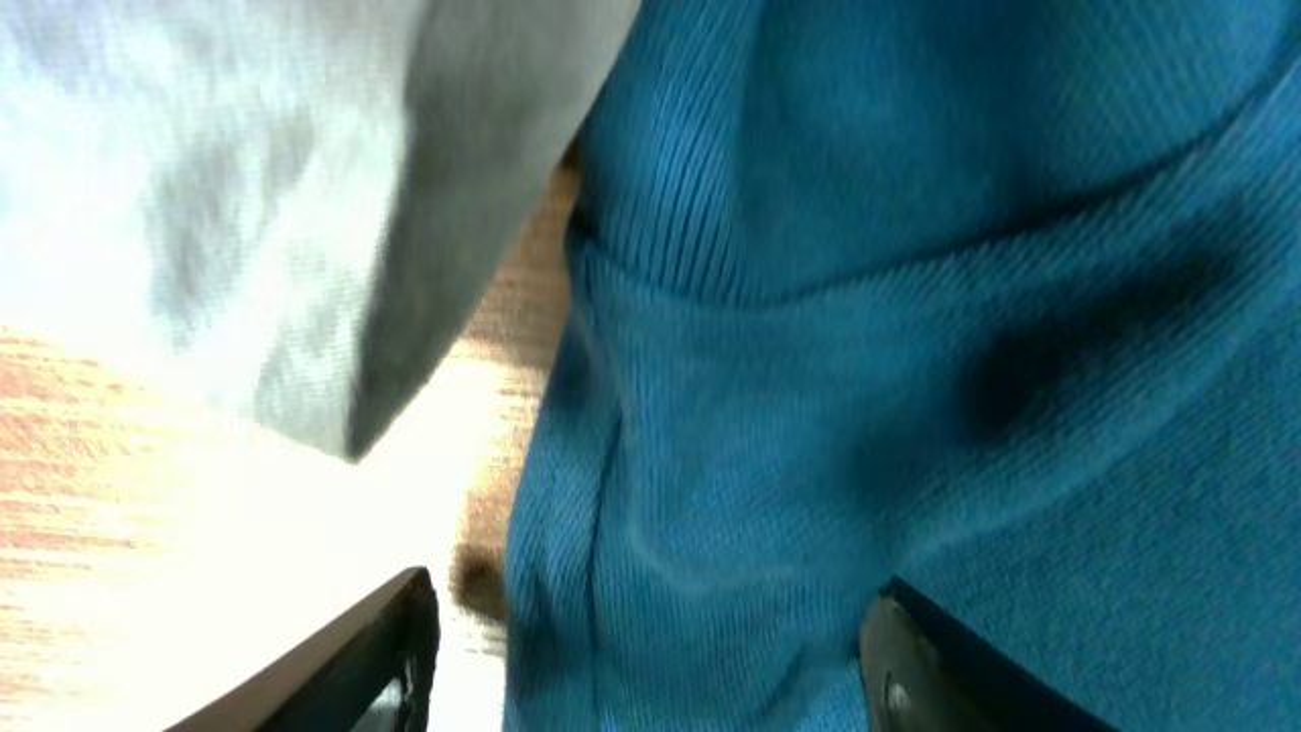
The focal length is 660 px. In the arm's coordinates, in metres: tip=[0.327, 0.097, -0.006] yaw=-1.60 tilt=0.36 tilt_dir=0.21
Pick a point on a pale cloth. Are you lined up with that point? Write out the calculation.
Pale cloth: at (246, 204)
Where the gripper would land: (648, 589)
Gap right in the image ≈ -0.023 m
Gap up in the image ≈ 0.049 m
Image right, in the arm's axes = (cos(yaw), sin(yaw)) = (cos(-1.60), sin(-1.60)) = (-0.029, -1.000)
Image up, in the arm's axes = (-sin(yaw), cos(yaw)) = (1.000, -0.029)
Move = gap right · image right + gap up · image up = -0.023 · (-0.029, -1.000) + 0.049 · (1.000, -0.029) = (0.050, 0.022) m
New position = tip + move = (0.327, 0.097) + (0.050, 0.022) = (0.377, 0.119) m
Distance to move = √(0.050² + 0.022²) = 0.055 m
Lined up (within 0.02 m)? 0.055 ≥ 0.02, so no
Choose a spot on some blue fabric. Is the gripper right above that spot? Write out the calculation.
Blue fabric: at (852, 306)
Where the gripper would land: (648, 589)
Gap right in the image ≈ 0.027 m
Gap up in the image ≈ 0.043 m
Image right, in the arm's axes = (cos(yaw), sin(yaw)) = (cos(-1.60), sin(-1.60)) = (-0.029, -1.000)
Image up, in the arm's axes = (-sin(yaw), cos(yaw)) = (1.000, -0.029)
Move = gap right · image right + gap up · image up = 0.027 · (-0.029, -1.000) + 0.043 · (1.000, -0.029) = (0.042, -0.028) m
New position = tip + move = (0.327, 0.097) + (0.042, -0.028) = (0.369, 0.069) m
Distance to move = √(0.042² + (-0.028)²) = 0.050 m
Lined up (within 0.02 m)? 0.050 ≥ 0.02, so no
